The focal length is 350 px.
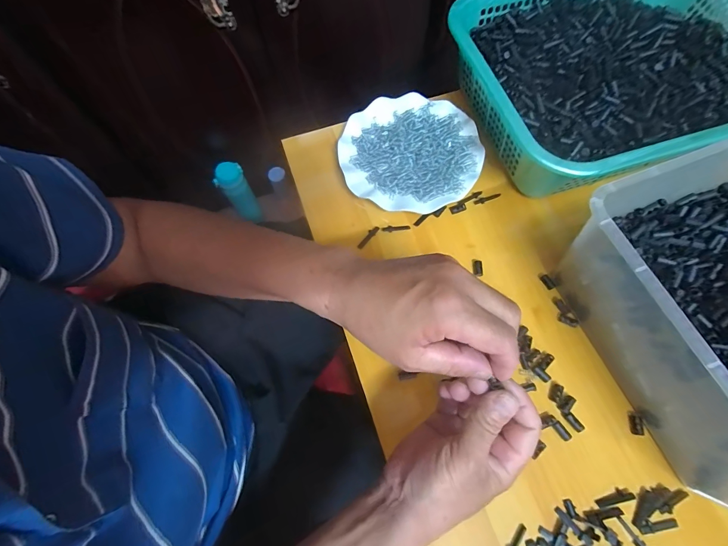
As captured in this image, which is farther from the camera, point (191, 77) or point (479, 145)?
point (191, 77)

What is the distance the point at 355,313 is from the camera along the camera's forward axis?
0.775 feet

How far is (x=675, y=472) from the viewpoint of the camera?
33.7cm

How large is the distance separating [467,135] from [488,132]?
2.8cm

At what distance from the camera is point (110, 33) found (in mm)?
565

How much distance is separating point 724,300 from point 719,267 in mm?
35

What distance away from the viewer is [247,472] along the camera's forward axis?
1.358ft

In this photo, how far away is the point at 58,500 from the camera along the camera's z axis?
21.6 centimetres

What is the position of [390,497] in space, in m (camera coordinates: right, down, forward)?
(0.020, 0.166, 0.259)

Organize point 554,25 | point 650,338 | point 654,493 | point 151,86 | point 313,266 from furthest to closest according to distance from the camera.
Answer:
point 151,86, point 554,25, point 650,338, point 654,493, point 313,266

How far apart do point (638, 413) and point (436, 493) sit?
0.26 metres

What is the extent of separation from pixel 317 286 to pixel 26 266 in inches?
7.21

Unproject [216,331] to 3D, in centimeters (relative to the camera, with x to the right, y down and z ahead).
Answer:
(-19.1, 7.6, 45.4)

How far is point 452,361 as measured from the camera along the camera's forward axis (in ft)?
0.78

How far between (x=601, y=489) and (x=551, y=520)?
5.9cm

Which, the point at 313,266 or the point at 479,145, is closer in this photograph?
the point at 313,266

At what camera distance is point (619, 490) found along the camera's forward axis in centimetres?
33.4

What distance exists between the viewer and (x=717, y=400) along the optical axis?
1.123ft

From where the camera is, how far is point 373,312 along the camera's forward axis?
0.23 meters

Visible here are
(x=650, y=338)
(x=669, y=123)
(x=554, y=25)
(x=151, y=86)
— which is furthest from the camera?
(x=151, y=86)

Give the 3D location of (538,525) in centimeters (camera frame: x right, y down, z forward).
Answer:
(16.2, 23.5, 32.6)

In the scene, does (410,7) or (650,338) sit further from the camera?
(410,7)

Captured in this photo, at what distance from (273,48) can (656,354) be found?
86.2cm
